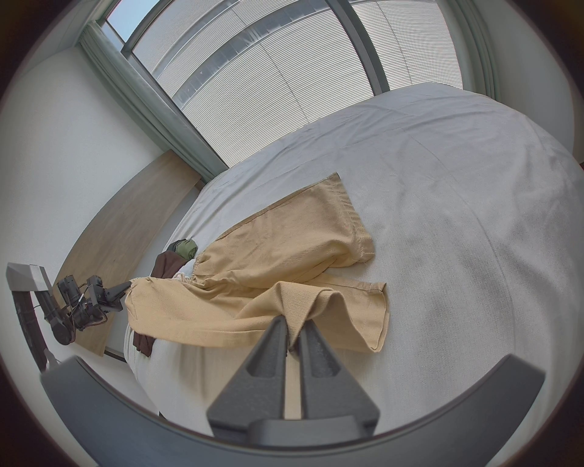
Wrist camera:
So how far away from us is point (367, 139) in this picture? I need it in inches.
16.0 in
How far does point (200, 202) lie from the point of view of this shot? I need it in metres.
0.990 m
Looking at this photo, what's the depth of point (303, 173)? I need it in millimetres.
462 mm
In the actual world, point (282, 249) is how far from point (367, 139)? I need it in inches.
16.7 in
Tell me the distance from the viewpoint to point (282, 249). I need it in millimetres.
259 mm
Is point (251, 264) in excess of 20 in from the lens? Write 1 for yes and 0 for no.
0
